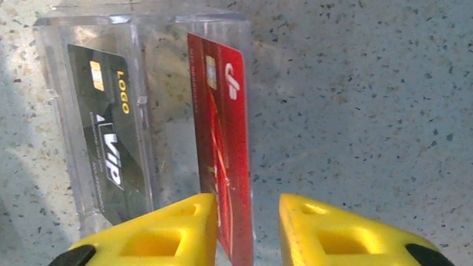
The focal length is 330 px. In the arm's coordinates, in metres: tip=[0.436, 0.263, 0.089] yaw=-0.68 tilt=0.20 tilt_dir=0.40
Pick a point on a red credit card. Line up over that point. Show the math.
Red credit card: pixel (223, 134)
Spot straight below the gripper: (243, 177)
Error right in the image ≈ -0.006 m
Error up in the image ≈ 0.014 m
Image right, in the arm's axes = (cos(yaw), sin(yaw)) = (cos(-0.68), sin(-0.68)) = (0.778, -0.629)
Image up, in the arm's axes = (-sin(yaw), cos(yaw)) = (0.629, 0.778)
Move = error right × image right + error up × image up = -0.006 × (0.778, -0.629) + 0.014 × (0.629, 0.778) = (0.004, 0.015) m
Target = tip + move = (0.436, 0.263) + (0.004, 0.015) = (0.440, 0.278) m
Distance to move = √(0.004² + 0.015²) = 0.016 m
Lined up before the move (within 0.02 m)? 0.016 < 0.02, so yes
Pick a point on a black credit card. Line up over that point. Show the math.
Black credit card: pixel (107, 126)
Spot straight below the gripper: (243, 177)
Error right in the image ≈ -0.051 m
Error up in the image ≈ 0.009 m
Image right, in the arm's axes = (cos(yaw), sin(yaw)) = (cos(-0.68), sin(-0.68)) = (0.778, -0.629)
Image up, in the arm's axes = (-sin(yaw), cos(yaw)) = (0.629, 0.778)
Move = error right × image right + error up × image up = -0.051 × (0.778, -0.629) + 0.009 × (0.629, 0.778) = (-0.034, 0.039) m
Target = tip + move = (0.436, 0.263) + (-0.034, 0.039) = (0.402, 0.302) m
Distance to move = √((-0.034)² + 0.039²) = 0.052 m
Lined up before the move (within 0.02 m)? 0.052 ≥ 0.02, so no
